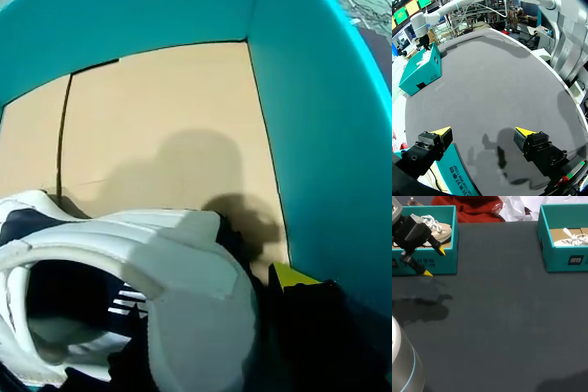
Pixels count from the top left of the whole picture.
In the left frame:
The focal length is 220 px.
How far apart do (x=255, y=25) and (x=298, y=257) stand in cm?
20.6

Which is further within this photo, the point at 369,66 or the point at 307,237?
the point at 307,237

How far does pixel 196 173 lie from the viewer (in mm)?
186

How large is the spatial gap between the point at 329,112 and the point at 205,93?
135mm

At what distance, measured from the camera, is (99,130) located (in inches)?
7.78

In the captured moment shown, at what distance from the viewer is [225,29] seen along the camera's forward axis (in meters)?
0.18

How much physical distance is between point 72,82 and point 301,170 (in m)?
0.26

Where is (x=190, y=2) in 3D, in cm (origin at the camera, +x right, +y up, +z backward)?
(-1.7, 17.0, -14.4)

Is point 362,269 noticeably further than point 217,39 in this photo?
No

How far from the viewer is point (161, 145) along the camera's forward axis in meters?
0.19

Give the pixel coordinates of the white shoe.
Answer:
(97, 269)

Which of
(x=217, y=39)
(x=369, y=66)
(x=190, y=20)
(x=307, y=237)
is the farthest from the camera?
(x=217, y=39)

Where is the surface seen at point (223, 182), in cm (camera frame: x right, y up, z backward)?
(2.3, 1.1, -18.4)

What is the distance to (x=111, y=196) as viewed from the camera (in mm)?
191

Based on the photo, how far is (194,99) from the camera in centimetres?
19.3

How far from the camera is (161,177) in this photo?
0.618 feet

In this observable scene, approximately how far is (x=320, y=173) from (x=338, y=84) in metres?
0.05

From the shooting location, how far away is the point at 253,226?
178 mm
